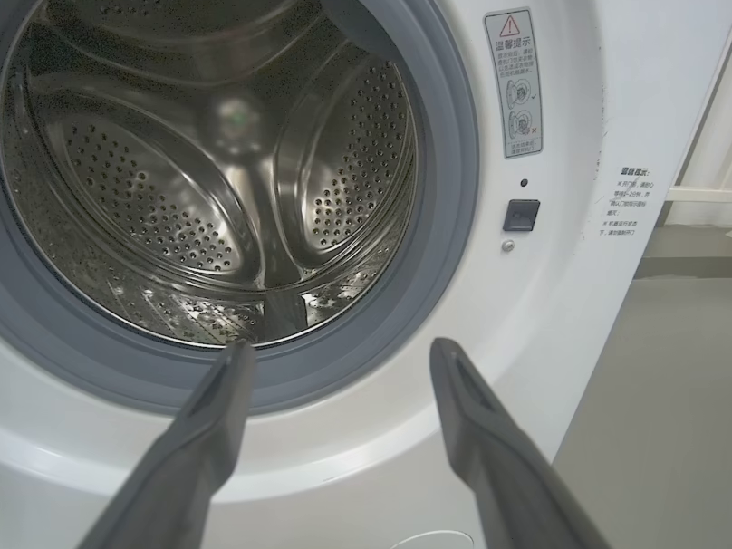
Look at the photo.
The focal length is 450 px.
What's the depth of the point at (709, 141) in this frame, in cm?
128.2 centimeters
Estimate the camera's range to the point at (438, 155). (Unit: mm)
261 millimeters
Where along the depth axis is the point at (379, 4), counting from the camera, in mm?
214 millimeters
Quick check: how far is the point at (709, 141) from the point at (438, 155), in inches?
55.5 inches
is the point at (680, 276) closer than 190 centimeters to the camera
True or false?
true
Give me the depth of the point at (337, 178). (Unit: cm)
53.8 centimeters
